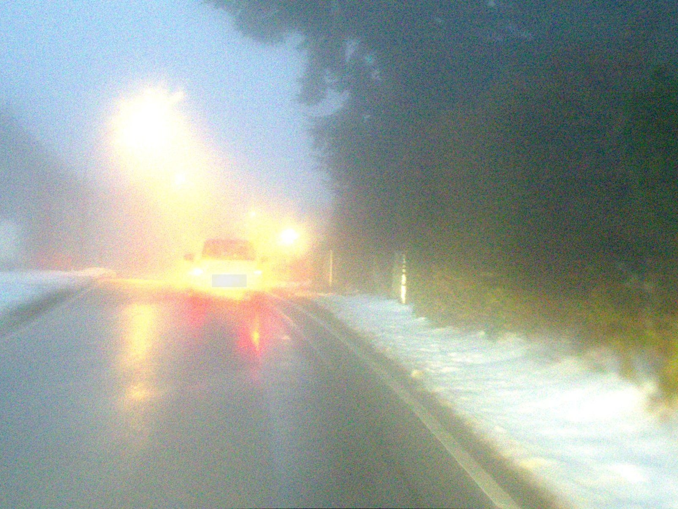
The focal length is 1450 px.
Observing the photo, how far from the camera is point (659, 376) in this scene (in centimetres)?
1163

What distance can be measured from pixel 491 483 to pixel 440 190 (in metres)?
11.6

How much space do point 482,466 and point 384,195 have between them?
21.1 metres

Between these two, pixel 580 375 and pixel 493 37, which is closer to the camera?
pixel 580 375

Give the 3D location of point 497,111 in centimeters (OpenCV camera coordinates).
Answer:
(168, -151, 1541)

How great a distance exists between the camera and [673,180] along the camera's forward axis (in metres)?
10.2

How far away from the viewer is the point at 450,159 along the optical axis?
1884 centimetres

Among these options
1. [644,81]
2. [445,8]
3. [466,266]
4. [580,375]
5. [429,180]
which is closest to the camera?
[644,81]

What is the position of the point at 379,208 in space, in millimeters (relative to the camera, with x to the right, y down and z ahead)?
(906, -1031, 32915)

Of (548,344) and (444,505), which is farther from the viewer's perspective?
(548,344)

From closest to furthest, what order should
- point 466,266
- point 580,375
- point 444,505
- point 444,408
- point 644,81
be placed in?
1. point 444,505
2. point 644,81
3. point 444,408
4. point 580,375
5. point 466,266

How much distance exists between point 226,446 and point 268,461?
0.50 meters

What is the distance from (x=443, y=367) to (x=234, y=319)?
13.9 m

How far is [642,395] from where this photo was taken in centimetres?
1165

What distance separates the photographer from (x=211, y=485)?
8.76 m

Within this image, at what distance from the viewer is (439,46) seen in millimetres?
34334

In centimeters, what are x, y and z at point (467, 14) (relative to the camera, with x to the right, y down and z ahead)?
(317, -589, 3582)

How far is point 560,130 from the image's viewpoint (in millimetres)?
13330

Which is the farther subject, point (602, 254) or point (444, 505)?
point (602, 254)

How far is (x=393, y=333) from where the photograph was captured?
20.5m

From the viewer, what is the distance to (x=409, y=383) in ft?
48.9

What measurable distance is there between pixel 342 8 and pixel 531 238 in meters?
22.4

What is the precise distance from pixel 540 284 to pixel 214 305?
1644 centimetres
